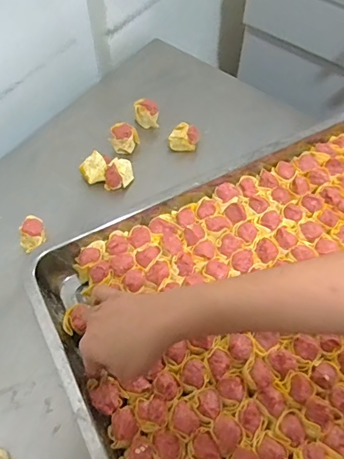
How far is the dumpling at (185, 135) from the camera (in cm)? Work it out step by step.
Endpoints: (168, 137), (199, 137)
Real size ≈ 4.6 cm
Size in pixels = 199 − 168 = 31 px
Focal length ≈ 440 px
Depth = focal length × real size / size in pixels = 440 × 4.6 / 31 = 65.3 cm
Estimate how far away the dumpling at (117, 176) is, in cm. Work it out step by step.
Endpoints: (116, 157), (116, 190)
Real size ≈ 4.5 cm
Size in pixels = 190 − 157 = 33 px
Depth = focal length × real size / size in pixels = 440 × 4.5 / 33 = 60.0 cm
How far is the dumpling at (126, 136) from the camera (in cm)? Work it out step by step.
Endpoints: (124, 122), (124, 155)
Real size ≈ 4.7 cm
Size in pixels = 155 − 122 = 33 px
Depth = focal length × real size / size in pixels = 440 × 4.7 / 33 = 62.7 cm
